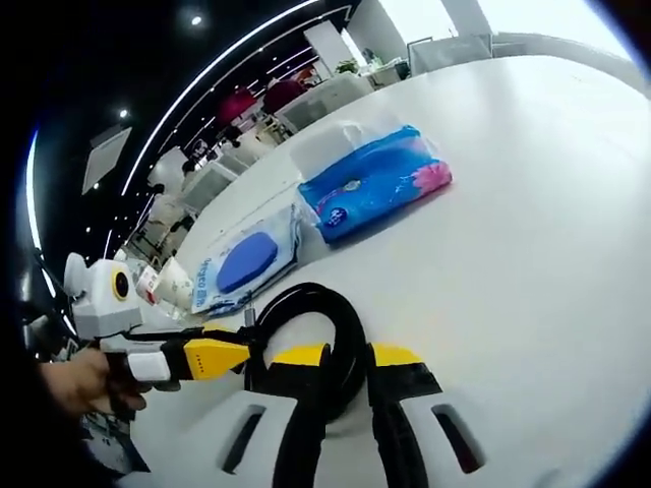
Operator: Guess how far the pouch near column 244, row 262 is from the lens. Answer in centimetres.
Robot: The depth is 26.0 cm.
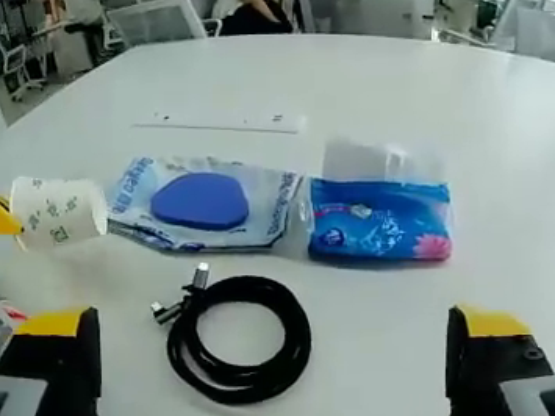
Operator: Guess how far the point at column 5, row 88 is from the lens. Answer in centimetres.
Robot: The depth is 321.1 cm.
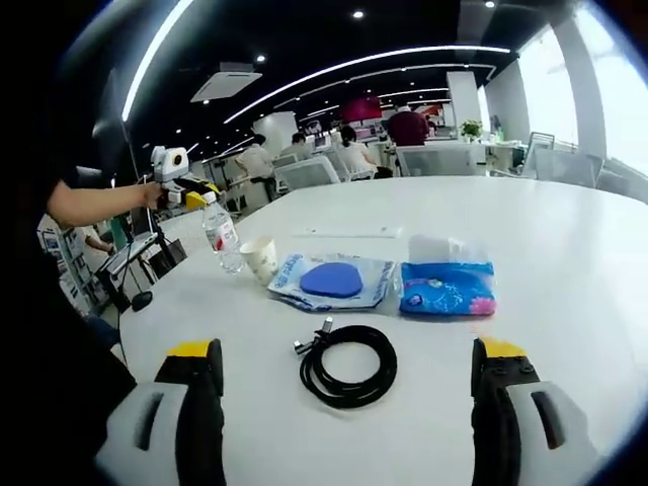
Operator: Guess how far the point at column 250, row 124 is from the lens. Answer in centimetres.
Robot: The depth is 482.6 cm.
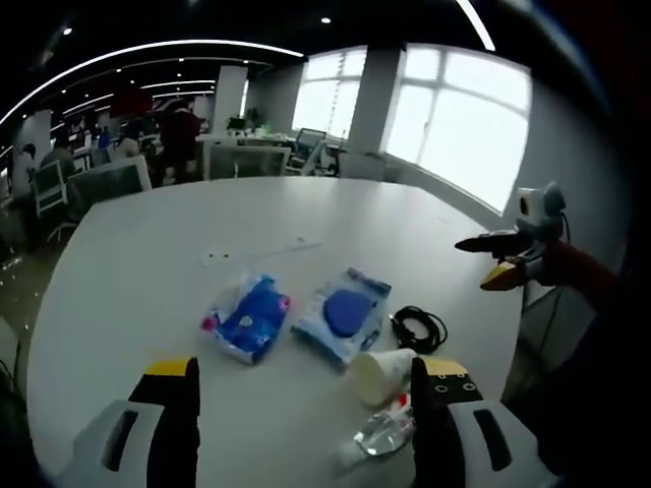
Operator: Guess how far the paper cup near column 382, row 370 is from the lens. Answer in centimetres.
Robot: The depth is 21.6 cm.
